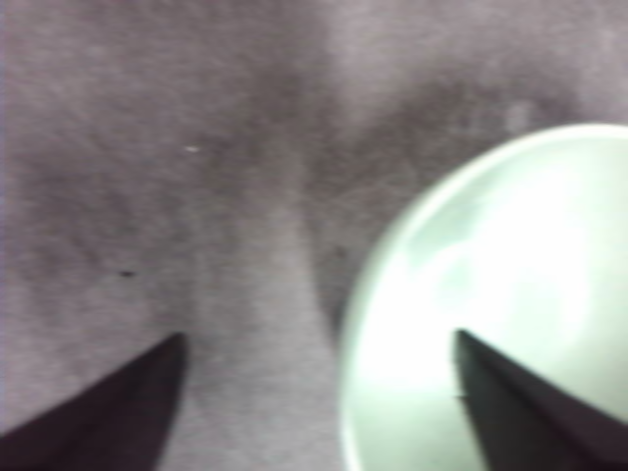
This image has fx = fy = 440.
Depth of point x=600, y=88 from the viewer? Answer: 173 mm.
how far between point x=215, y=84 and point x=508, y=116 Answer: 108 mm.
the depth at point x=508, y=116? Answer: 168 mm.
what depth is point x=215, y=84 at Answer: 150 mm.
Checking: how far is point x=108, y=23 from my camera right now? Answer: 143 mm.
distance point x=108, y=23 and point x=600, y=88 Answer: 179 mm.
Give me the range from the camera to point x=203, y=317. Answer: 156 mm.
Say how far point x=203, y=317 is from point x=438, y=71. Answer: 122 mm.
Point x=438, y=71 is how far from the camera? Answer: 163 mm.
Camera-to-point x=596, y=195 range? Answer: 153 mm.
